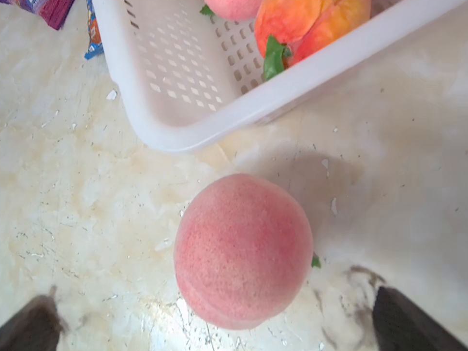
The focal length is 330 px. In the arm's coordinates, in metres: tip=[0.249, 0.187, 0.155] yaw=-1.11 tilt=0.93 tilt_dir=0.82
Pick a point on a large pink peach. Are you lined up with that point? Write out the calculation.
Large pink peach: pixel (242, 246)
Going straight down, the gripper lands at: (286, 293)
Gap right in the image ≈ -0.015 m
Gap up in the image ≈ 0.021 m
Image right, in the arm's axes = (cos(yaw), sin(yaw)) = (cos(-1.11), sin(-1.11)) = (0.445, -0.896)
Image up, in the arm's axes = (-sin(yaw), cos(yaw)) = (0.896, 0.445)
Move = gap right × image right + gap up × image up = -0.015 × (0.445, -0.896) + 0.021 × (0.896, 0.445) = (0.012, 0.023) m
Target = tip + move = (0.249, 0.187) + (0.012, 0.023) = (0.261, 0.210) m
Length of the move = √(0.012² + 0.023²) = 0.026 m
Lined up (within 0.02 m)? 0.026 ≥ 0.02, so no
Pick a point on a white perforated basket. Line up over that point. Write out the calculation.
White perforated basket: pixel (184, 65)
Going straight down, the gripper lands at: (286, 293)
Gap right in the image ≈ -0.068 m
Gap up in the image ≈ 0.146 m
Image right, in the arm's axes = (cos(yaw), sin(yaw)) = (cos(-1.11), sin(-1.11)) = (0.445, -0.896)
Image up, in the arm's axes = (-sin(yaw), cos(yaw)) = (0.896, 0.445)
Move = gap right × image right + gap up × image up = -0.068 × (0.445, -0.896) + 0.146 × (0.896, 0.445) = (0.101, 0.126) m
Target = tip + move = (0.249, 0.187) + (0.101, 0.126) = (0.350, 0.313) m
Length of the move = √(0.101² + 0.126²) = 0.161 m
Lined up before the move (within 0.02 m)? 0.161 ≥ 0.02, so no
